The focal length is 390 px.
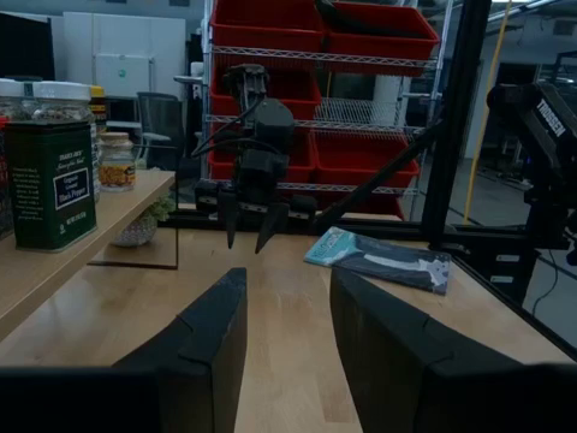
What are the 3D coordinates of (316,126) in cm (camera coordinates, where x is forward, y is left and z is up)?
(211.0, -14.6, 47.9)

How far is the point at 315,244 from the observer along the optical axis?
687mm

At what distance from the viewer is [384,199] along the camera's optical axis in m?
2.153

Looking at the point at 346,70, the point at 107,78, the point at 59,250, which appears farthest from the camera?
the point at 107,78

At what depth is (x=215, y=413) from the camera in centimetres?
6.3

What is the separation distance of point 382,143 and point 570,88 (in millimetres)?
3736

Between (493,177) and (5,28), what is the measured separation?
18.231 ft

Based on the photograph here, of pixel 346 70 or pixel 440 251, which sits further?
pixel 346 70

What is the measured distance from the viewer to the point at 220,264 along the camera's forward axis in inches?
23.46

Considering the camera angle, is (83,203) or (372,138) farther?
(372,138)

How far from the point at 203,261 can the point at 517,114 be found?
1.916 feet

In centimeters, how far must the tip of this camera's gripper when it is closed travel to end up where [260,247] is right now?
44.2

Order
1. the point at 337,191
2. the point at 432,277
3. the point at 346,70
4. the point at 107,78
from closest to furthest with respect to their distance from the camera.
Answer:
the point at 432,277
the point at 346,70
the point at 337,191
the point at 107,78

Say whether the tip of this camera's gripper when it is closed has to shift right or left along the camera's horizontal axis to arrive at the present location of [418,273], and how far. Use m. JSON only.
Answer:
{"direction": "right", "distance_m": 0.197}

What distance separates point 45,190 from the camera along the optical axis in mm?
225

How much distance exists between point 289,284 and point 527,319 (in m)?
0.306

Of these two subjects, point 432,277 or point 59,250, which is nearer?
point 59,250

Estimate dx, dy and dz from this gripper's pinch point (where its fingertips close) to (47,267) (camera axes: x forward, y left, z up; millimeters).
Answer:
(109, 144, -10)

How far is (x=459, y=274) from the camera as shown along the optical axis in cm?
63.9

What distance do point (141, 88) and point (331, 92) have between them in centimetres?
306.3

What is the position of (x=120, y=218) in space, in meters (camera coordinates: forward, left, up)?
(0.317, 0.141, -0.001)

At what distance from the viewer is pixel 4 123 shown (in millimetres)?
224

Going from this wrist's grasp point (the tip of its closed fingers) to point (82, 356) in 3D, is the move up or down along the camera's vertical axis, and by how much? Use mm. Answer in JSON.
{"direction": "down", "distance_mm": 113}

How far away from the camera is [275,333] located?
42.8cm

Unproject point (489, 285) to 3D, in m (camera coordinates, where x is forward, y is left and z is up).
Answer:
(0.602, -0.299, -0.103)

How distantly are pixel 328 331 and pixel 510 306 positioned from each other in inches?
10.80

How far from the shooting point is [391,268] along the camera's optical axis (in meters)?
0.625
